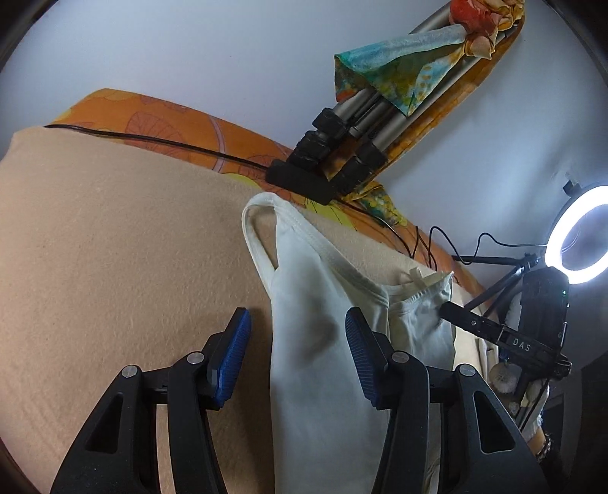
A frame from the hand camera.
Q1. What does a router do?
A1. It forwards data between networks, such as between a home network and the internet.

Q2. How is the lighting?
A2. It's fairly dim and uneven, with a bright ring light glowing at the right.

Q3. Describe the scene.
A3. A black two-jaw gripper reaches over a white strappy garment lying on a tan cover. Behind it are an orange patterned cloth, black cables and tripod-like legs with a colourful cloth draped over them. At the right, a second gripper-like device is in view near a glowing ring light.

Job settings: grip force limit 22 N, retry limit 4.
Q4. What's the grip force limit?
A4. The grip force limit is 22 N.

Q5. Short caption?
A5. Gripper above a white garment

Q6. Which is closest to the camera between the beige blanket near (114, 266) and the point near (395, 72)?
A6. The beige blanket.

